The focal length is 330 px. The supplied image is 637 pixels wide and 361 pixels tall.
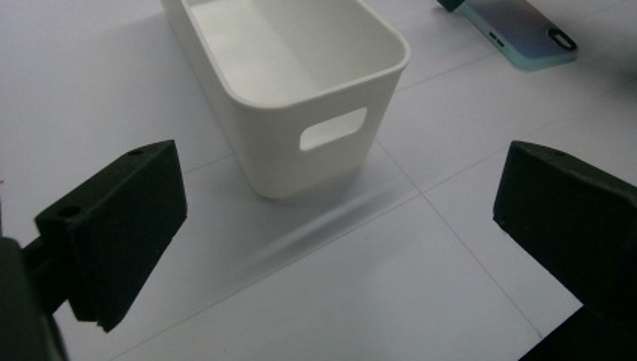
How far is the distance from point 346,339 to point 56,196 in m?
0.20

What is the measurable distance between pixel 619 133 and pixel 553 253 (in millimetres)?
291

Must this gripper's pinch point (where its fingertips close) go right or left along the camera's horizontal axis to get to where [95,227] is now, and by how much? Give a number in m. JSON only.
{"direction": "left", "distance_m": 0.045}

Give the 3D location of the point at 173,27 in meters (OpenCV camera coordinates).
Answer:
(-0.138, -0.146, 0.308)

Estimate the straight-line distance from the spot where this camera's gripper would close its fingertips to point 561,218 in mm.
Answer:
62

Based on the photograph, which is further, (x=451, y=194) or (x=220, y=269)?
(x=451, y=194)

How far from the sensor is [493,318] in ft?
0.62

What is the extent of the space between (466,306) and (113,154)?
0.26 m

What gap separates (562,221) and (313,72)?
0.24m

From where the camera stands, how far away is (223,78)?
14.7 cm

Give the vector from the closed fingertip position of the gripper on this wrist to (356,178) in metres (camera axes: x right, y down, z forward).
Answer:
(0.023, 0.003, 0.129)

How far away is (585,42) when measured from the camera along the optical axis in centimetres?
34.6

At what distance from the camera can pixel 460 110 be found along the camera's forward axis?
280mm

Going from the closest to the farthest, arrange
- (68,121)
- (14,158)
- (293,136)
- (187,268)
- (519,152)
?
(519,152), (293,136), (187,268), (14,158), (68,121)

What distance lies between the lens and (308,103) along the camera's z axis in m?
0.15

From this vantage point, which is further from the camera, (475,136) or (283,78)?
(283,78)

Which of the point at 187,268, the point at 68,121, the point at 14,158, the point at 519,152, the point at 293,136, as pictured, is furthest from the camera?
the point at 68,121

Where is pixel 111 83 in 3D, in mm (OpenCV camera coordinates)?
(-173, -82, 272)

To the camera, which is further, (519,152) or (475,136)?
(475,136)

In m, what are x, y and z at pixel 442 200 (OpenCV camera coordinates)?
(0.088, 0.014, 0.230)

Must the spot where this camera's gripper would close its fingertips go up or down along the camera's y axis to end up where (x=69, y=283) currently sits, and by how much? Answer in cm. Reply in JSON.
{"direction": "down", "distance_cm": 2.3}

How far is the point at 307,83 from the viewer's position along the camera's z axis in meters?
0.28

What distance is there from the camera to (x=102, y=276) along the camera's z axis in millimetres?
60

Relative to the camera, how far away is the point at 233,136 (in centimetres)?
19.7

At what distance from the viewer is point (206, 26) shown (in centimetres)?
32.0

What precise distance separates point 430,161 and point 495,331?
0.12 meters

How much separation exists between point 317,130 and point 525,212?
187 mm
